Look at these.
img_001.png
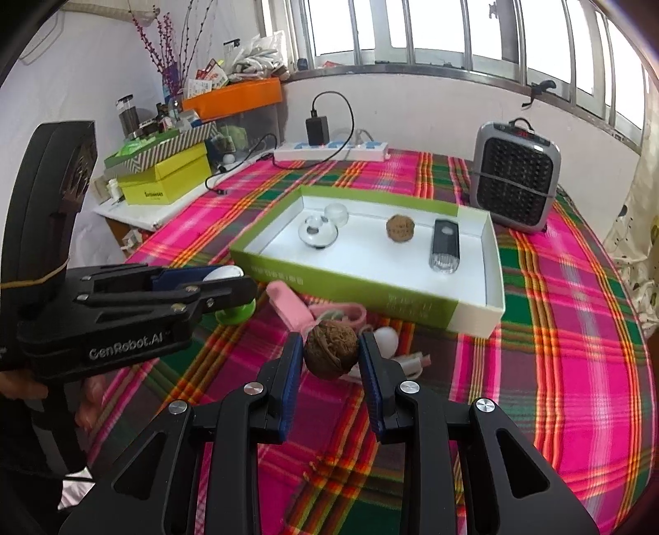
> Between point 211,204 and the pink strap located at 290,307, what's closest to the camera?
the pink strap located at 290,307
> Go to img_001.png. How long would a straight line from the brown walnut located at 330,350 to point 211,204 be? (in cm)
39.2 cm
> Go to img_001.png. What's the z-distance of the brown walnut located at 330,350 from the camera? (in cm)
11.1 cm
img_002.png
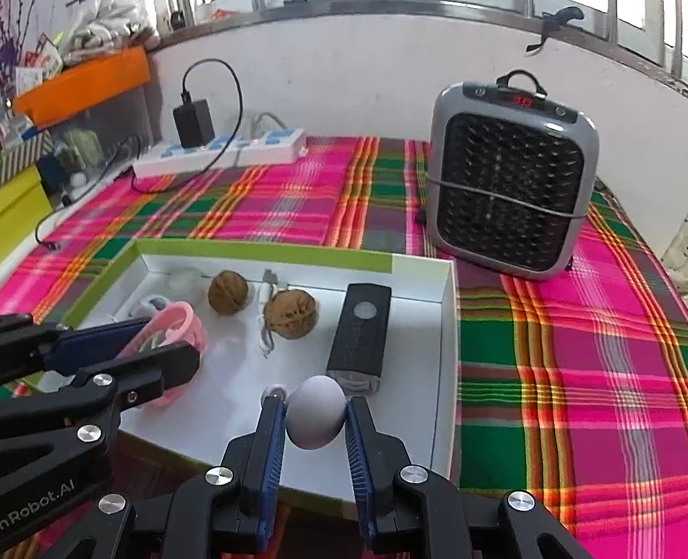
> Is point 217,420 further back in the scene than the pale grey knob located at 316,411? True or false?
true
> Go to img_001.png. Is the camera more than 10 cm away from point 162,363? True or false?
true
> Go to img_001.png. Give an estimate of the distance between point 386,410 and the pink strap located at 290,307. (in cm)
12.8 cm
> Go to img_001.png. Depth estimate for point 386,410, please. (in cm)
7.1 cm
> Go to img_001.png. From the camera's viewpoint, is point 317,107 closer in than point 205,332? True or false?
false
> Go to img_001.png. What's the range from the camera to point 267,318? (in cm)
21.0 cm
